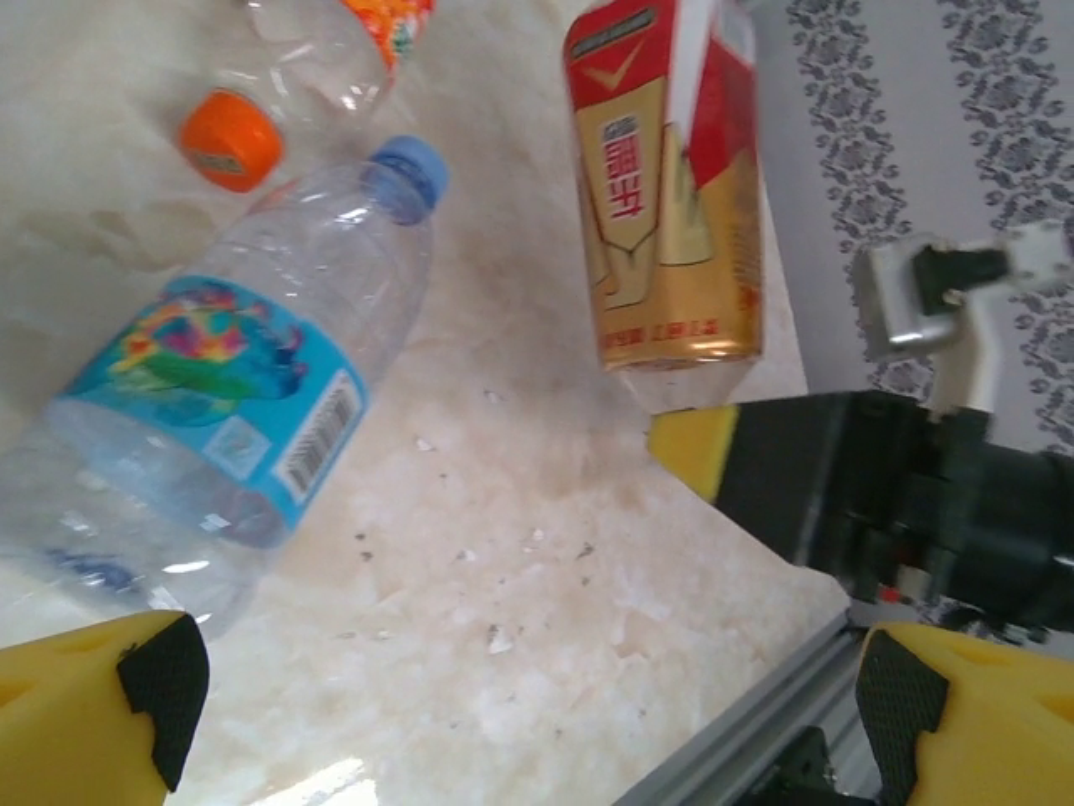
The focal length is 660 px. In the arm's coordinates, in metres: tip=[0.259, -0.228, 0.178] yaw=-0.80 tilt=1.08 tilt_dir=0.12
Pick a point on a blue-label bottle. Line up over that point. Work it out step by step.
Blue-label bottle: at (218, 403)
Spot straight below the gripper: (127, 635)
Error right in the image ≈ -0.012 m, ignoring height (the point only appears right of the landing spot because of the viewpoint)
Error up in the image ≈ 0.055 m
Image right, in the arm's axes = (cos(yaw), sin(yaw)) = (cos(-0.80), sin(-0.80)) = (0.697, -0.717)
Image up, in the arm's axes = (-sin(yaw), cos(yaw)) = (0.717, 0.697)
Move = error right × image right + error up × image up = -0.012 × (0.697, -0.717) + 0.055 × (0.717, 0.697) = (0.031, 0.047) m
Target = tip + move = (0.259, -0.228) + (0.031, 0.047) = (0.290, -0.181) m
Length of the move = √(0.031² + 0.047²) = 0.056 m
Lined up already (within 0.02 m)? 0.056 ≥ 0.02, so no
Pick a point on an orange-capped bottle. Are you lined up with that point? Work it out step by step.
Orange-capped bottle: at (252, 118)
Spot straight below the gripper: (127, 635)
Error right in the image ≈ -0.005 m, ignoring height (the point only appears right of the landing spot because of the viewpoint)
Error up in the image ≈ 0.166 m
Image right, in the arm's axes = (cos(yaw), sin(yaw)) = (cos(-0.80), sin(-0.80)) = (0.697, -0.717)
Image up, in the arm's axes = (-sin(yaw), cos(yaw)) = (0.717, 0.697)
Move = error right × image right + error up × image up = -0.005 × (0.697, -0.717) + 0.166 × (0.717, 0.697) = (0.116, 0.119) m
Target = tip + move = (0.259, -0.228) + (0.116, 0.119) = (0.375, -0.109) m
Length of the move = √(0.116² + 0.119²) = 0.166 m
Lined up (within 0.02 m)? 0.166 ≥ 0.02, so no
